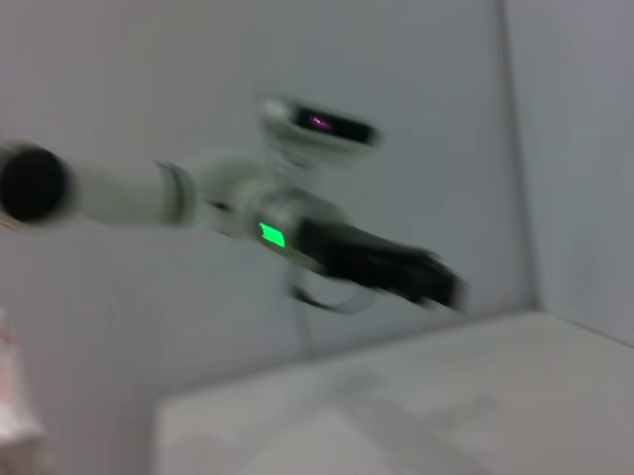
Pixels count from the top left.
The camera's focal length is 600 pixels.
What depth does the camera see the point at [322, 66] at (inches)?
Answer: 33.4 in.
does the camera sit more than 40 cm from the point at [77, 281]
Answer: Yes.
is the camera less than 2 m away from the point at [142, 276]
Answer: Yes.
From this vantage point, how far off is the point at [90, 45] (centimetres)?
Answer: 76.1 cm.
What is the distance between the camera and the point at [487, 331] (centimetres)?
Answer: 88.6 cm.
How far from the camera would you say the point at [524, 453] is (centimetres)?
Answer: 57.4 cm.
